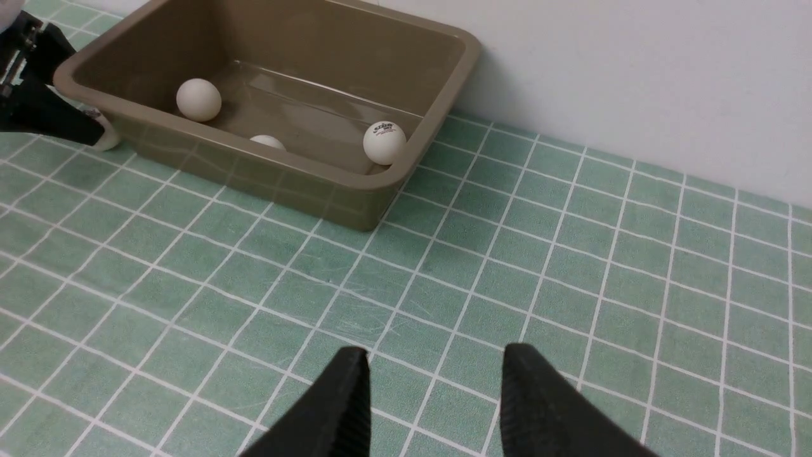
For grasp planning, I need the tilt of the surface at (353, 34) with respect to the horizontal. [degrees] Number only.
88

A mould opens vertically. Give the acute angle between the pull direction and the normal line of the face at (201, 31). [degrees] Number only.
79

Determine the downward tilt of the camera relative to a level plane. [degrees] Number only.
49

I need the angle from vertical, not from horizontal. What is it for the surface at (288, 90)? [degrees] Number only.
90

